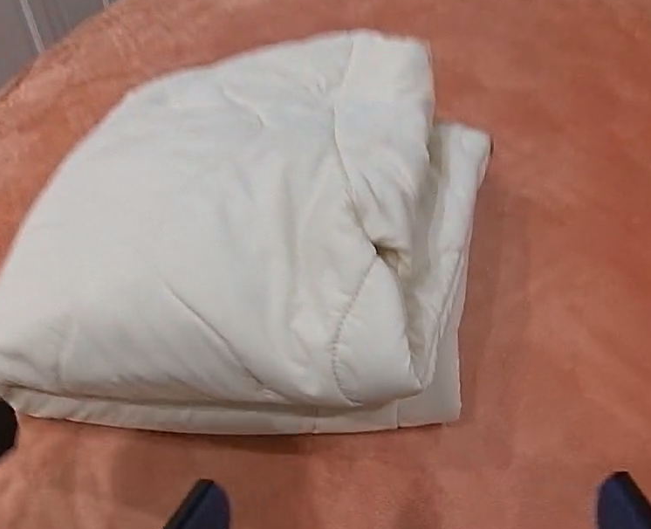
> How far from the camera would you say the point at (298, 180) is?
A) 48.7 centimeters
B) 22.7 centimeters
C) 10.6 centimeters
B) 22.7 centimeters
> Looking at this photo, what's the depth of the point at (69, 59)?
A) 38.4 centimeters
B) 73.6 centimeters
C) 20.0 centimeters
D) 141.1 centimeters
B) 73.6 centimeters
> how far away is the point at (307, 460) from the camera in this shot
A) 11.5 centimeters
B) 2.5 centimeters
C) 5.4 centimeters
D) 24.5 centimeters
D) 24.5 centimeters
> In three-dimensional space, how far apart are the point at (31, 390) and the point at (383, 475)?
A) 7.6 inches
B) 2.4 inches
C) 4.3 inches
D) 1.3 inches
A) 7.6 inches
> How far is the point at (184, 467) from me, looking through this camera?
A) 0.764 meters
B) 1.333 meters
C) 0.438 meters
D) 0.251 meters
D) 0.251 meters
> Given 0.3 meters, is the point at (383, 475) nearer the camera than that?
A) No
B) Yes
B) Yes
